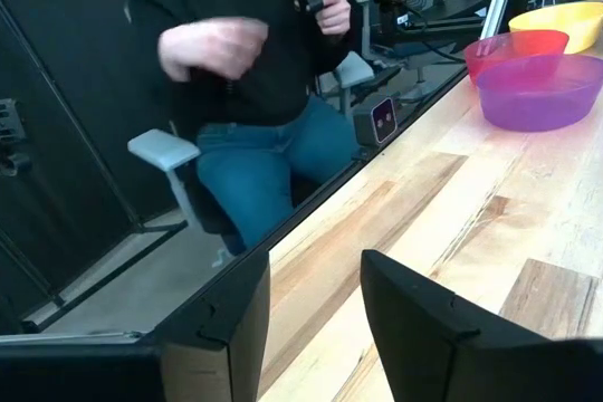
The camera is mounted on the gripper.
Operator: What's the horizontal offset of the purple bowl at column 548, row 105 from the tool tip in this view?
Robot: 250 millimeters to the right
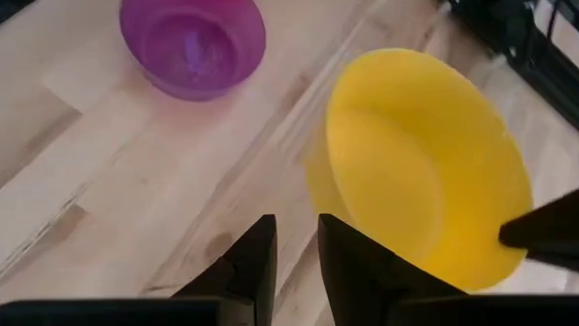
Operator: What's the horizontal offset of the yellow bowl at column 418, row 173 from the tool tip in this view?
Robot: 77 millimeters to the right
